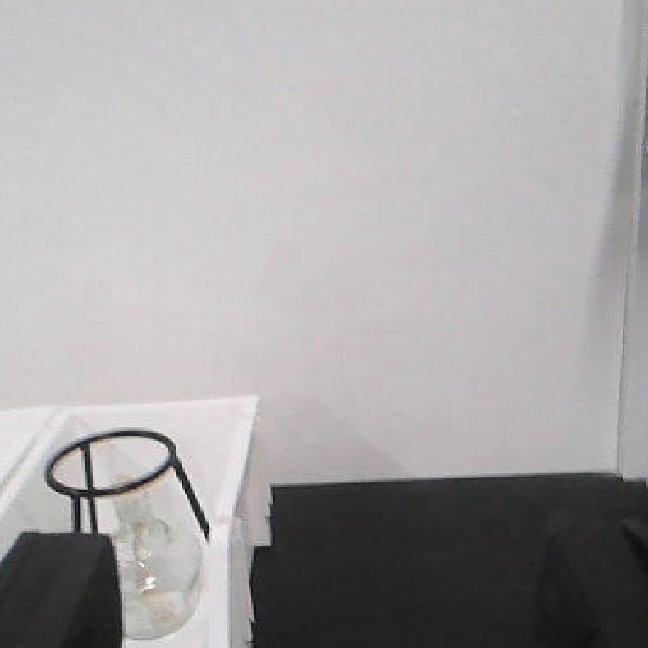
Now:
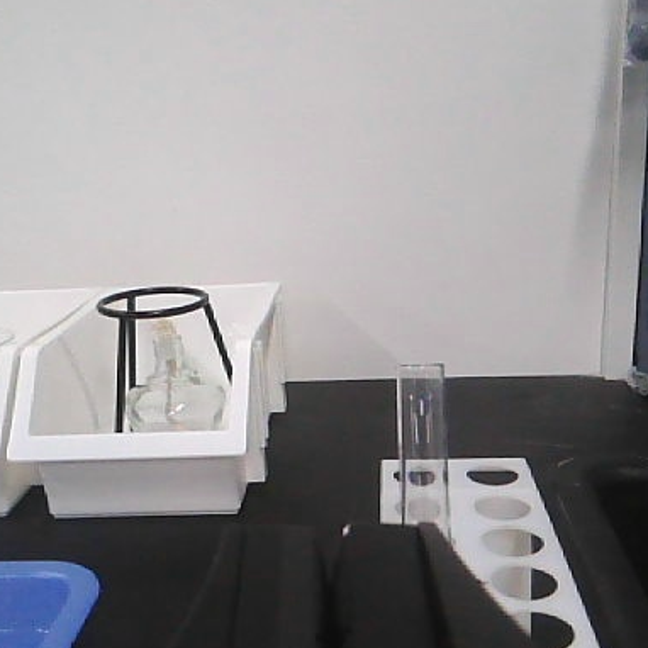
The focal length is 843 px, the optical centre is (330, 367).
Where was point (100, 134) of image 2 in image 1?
[43, 230]
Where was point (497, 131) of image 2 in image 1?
[498, 214]
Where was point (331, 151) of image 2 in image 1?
[310, 241]
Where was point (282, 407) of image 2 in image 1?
[268, 540]
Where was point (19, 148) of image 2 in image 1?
out of view
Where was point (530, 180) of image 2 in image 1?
[536, 266]
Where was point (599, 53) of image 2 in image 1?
[614, 126]
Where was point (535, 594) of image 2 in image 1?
out of view
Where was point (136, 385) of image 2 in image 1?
hidden
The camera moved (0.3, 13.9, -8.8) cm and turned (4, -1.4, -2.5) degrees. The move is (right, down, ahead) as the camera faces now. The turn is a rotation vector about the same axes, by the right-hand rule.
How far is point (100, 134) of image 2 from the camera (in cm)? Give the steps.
In image 1: (43, 230)
Lens distortion: small
With the camera's turn undone = (43, 230) rotated by (-4, 1.4, 2.5) degrees = (73, 279)
Shift in y = 279 - 134 = 145 px
Pixels from centre = 279 - 367 = -88 px
Depth = (focal length * move down - pixels from centre * move ahead) / shift = (843 * 13.9 - (-88) * (-8.8)) / 145 = (11717.7 - 774.4) / 145 = 10943.3 / 145 = 75.5 cm
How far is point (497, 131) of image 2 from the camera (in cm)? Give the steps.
In image 1: (498, 214)
Lens distortion: small
With the camera's turn undone = (498, 214) rotated by (-4, 1.4, 2.5) degrees = (523, 281)
Shift in y = 281 - 131 = 150 px
Pixels from centre = 281 - 367 = -86 px
Depth = (focal length * move down - pixels from centre * move ahead) / shift = (843 * 13.9 - (-86) * (-8.8)) / 150 = (11717.7 - 756.8) / 150 = 10960.9 / 150 = 73.1 cm
